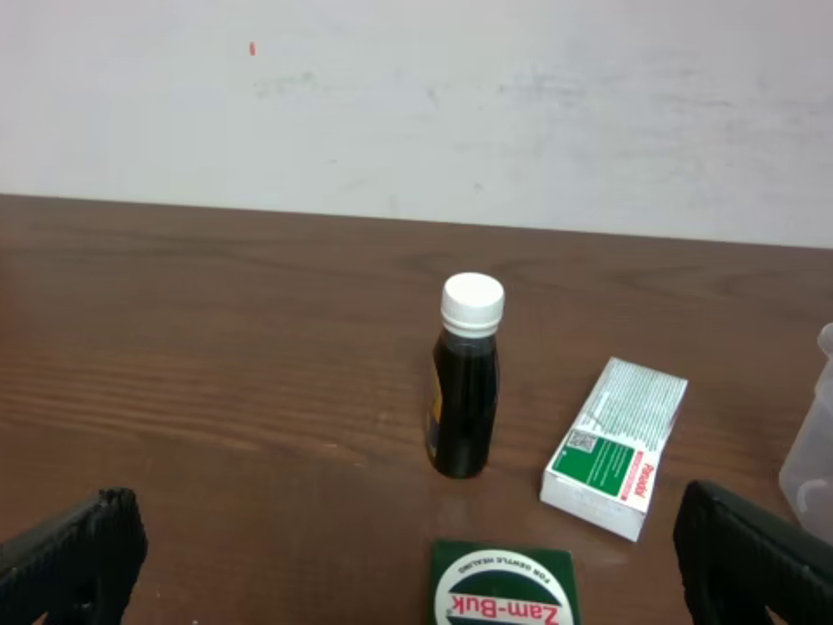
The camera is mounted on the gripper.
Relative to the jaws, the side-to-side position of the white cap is 0.036m right.
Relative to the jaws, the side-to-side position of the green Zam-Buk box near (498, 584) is 0.044m right.
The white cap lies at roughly 0.267m from the camera.
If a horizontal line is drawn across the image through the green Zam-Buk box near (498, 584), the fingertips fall above it.
